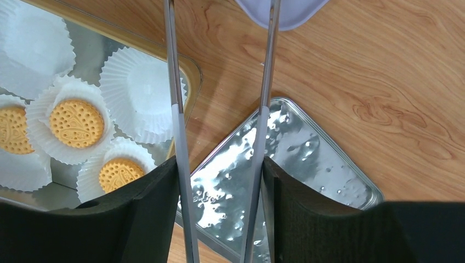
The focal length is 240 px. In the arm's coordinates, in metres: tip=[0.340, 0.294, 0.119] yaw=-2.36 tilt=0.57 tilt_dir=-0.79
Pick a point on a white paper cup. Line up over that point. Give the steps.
White paper cup: pixel (134, 81)
Going straight down, the gripper lands at: (224, 121)
Offset right in the image ~ -0.079 m
Offset up in the image ~ 0.042 m
Image right, in the arm's axes = (cos(yaw), sin(yaw)) = (cos(-2.36), sin(-2.36)) = (-0.710, -0.704)
Image up, in the arm's axes = (-sin(yaw), cos(yaw)) = (0.704, -0.710)
Move = offset right * image right + offset up * image up = -0.079 * (-0.710, -0.704) + 0.042 * (0.704, -0.710) = (0.086, 0.026) m
Goal = tip + move = (0.340, 0.294) + (0.086, 0.026) = (0.426, 0.320) m
Length of the move = sqrt(0.086**2 + 0.026**2) = 0.090 m
Lined up before the move (within 0.02 m)? 0.090 >= 0.02, so no
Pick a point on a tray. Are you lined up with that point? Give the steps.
Tray: pixel (302, 149)
Going straight down, the gripper lands at: (224, 121)
Offset right in the image ~ 0.083 m
Offset up in the image ~ -0.030 m
Image right, in the arm's axes = (cos(yaw), sin(yaw)) = (cos(-2.36), sin(-2.36)) = (-0.710, -0.704)
Image up, in the arm's axes = (-sin(yaw), cos(yaw)) = (0.704, -0.710)
Move = offset right * image right + offset up * image up = 0.083 * (-0.710, -0.704) + (-0.030) * (0.704, -0.710) = (-0.080, -0.037) m
Goal = tip + move = (0.340, 0.294) + (-0.080, -0.037) = (0.260, 0.257) m
Length of the move = sqrt((-0.080)**2 + (-0.037)**2) = 0.088 m
Lined up (within 0.02 m)? 0.088 >= 0.02, so no
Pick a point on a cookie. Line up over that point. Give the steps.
Cookie: pixel (76, 120)
Going straight down, the gripper lands at: (224, 121)
Offset right in the image ~ -0.139 m
Offset up in the image ~ 0.006 m
Image right, in the arm's axes = (cos(yaw), sin(yaw)) = (cos(-2.36), sin(-2.36)) = (-0.710, -0.704)
Image up, in the arm's axes = (-sin(yaw), cos(yaw)) = (0.704, -0.710)
Move = offset right * image right + offset up * image up = -0.139 * (-0.710, -0.704) + 0.006 * (0.704, -0.710) = (0.103, 0.094) m
Goal = tip + move = (0.340, 0.294) + (0.103, 0.094) = (0.443, 0.388) m
Length of the move = sqrt(0.103**2 + 0.094**2) = 0.139 m
Lined up before the move (within 0.02 m)? 0.139 >= 0.02, so no
